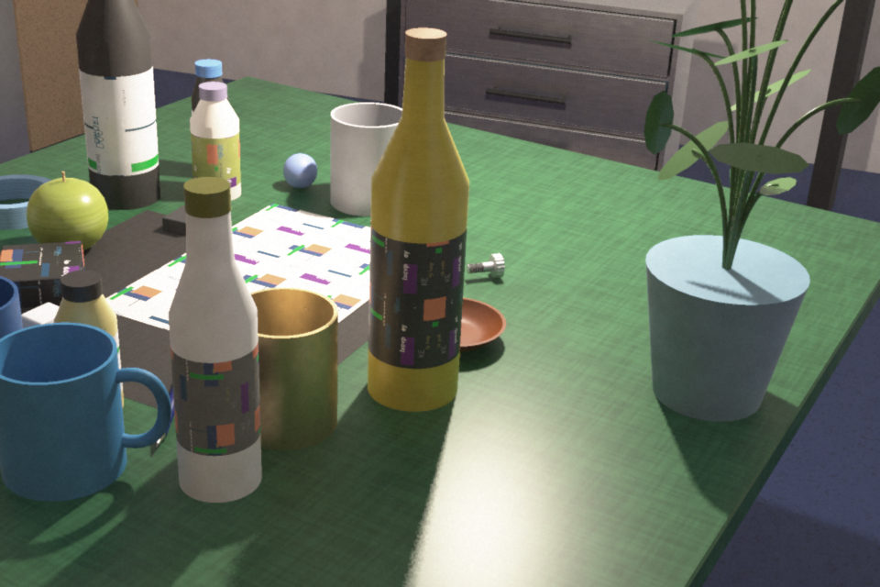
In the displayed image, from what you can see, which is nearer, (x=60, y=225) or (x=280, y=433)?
(x=280, y=433)

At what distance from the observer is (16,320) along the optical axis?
0.949 meters

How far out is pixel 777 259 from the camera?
995 mm

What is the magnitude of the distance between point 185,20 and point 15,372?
10.068 ft

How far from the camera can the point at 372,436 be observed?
94.5 centimetres

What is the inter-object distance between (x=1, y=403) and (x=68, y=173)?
2.091 feet

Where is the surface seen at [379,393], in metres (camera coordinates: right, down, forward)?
(-0.049, 0.082, 0.985)

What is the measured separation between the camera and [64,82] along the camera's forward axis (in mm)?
3185

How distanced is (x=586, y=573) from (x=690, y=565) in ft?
0.242

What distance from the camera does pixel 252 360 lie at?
829 millimetres

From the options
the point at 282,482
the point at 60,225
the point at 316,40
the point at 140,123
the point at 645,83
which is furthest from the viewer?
the point at 316,40

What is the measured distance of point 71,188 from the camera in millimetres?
1186

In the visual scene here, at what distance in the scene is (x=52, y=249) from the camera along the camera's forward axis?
1157mm

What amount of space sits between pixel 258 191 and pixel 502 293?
0.361 meters

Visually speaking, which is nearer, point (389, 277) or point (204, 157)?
point (389, 277)

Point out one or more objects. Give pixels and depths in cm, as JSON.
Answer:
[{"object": "bottle", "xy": [215, 137], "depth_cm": 132.0}]

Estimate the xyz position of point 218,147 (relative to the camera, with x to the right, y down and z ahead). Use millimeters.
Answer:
(-244, -161, 1325)

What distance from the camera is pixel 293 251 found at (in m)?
1.244
